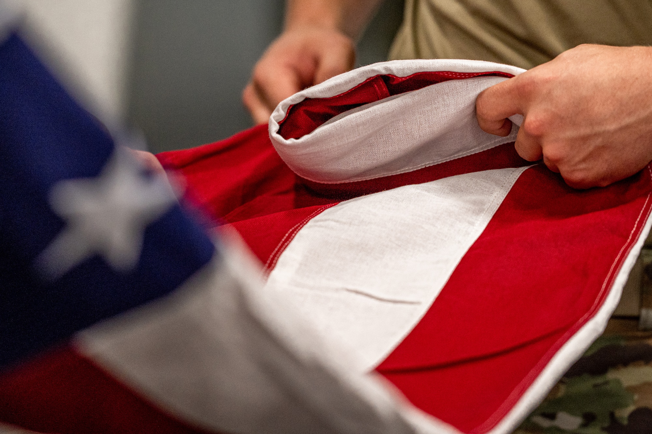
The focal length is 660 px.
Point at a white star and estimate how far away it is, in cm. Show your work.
Position in the image: (105, 216)
Endpoints: (41, 269), (163, 174)
Span in pixels = √((163 − 41)² + (269 − 174)²) = 155 px
Real span ≈ 7.0 cm
Depth = focal length × real span / span in pixels = 660 × 7.0 / 155 = 29.8 cm
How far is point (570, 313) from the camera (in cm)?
42.9
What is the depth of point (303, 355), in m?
0.313
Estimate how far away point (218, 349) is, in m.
0.313
